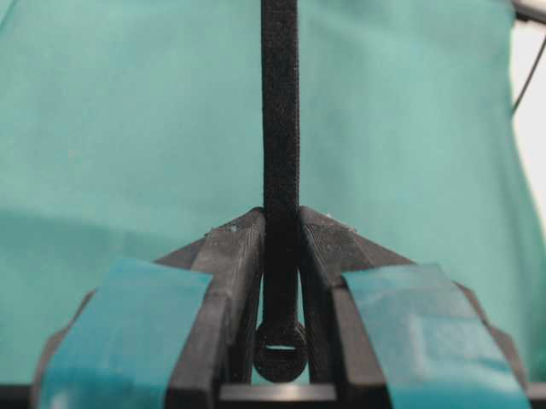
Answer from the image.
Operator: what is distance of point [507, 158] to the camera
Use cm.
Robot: 53.9 centimeters
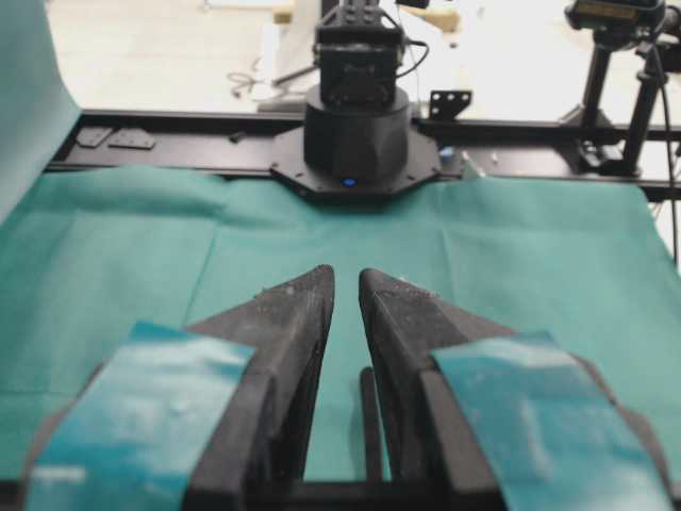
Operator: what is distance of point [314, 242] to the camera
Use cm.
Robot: 72.9 centimeters
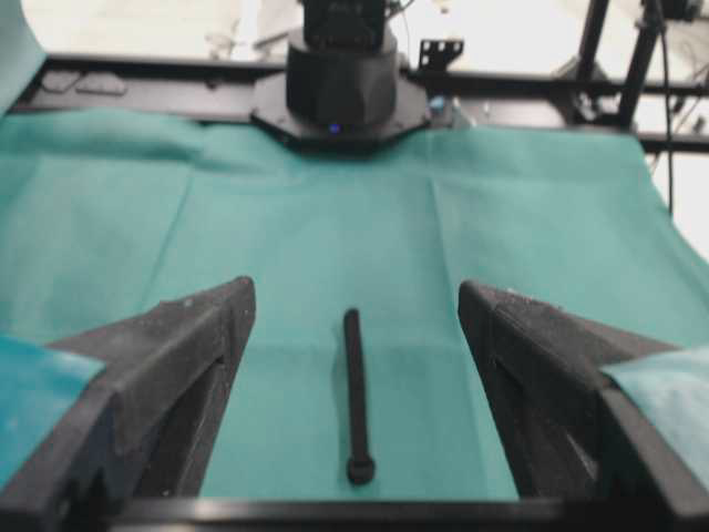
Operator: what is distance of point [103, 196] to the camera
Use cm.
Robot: 67.5 centimeters
